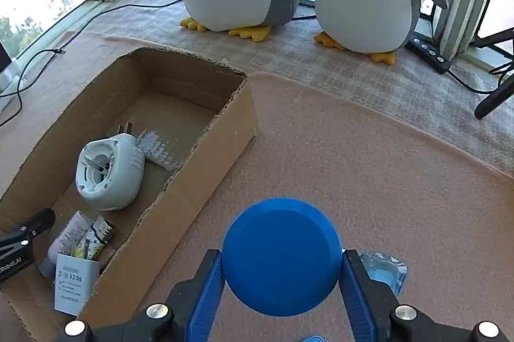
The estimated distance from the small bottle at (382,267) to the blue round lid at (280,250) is 10.9cm.
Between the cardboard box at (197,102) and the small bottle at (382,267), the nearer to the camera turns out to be the small bottle.
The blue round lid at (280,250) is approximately 4.7cm in width.
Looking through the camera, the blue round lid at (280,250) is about 11.0cm away.
